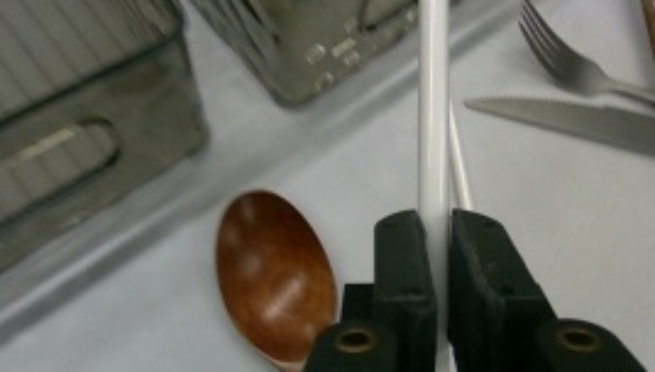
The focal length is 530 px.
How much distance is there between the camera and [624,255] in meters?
0.226

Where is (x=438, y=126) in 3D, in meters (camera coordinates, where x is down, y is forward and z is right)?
(-0.010, 0.089, 0.019)

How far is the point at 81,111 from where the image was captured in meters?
0.159

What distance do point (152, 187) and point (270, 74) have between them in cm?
6.6

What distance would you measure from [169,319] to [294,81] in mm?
103

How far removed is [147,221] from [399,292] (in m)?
0.166

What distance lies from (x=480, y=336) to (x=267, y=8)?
139 millimetres

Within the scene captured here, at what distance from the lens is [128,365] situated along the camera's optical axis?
19.9 cm

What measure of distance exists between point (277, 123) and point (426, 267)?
16.7cm

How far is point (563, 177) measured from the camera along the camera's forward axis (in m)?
0.238

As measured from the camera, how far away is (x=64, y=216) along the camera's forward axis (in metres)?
0.199

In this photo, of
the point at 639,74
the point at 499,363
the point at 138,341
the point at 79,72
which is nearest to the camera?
the point at 499,363

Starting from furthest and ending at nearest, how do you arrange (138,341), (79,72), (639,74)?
(639,74) → (79,72) → (138,341)

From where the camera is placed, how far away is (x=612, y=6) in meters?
0.276

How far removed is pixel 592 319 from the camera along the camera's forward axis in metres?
0.215

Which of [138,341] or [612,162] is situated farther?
[612,162]

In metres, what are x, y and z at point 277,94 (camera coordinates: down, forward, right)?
(-0.039, 0.234, -0.021)

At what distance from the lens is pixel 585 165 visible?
9.49 inches

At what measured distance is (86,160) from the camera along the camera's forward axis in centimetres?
18.2

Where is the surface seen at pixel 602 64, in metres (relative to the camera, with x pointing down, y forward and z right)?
(-0.063, 0.262, 0.142)

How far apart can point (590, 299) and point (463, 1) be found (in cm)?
15.8

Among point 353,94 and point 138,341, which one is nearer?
point 138,341
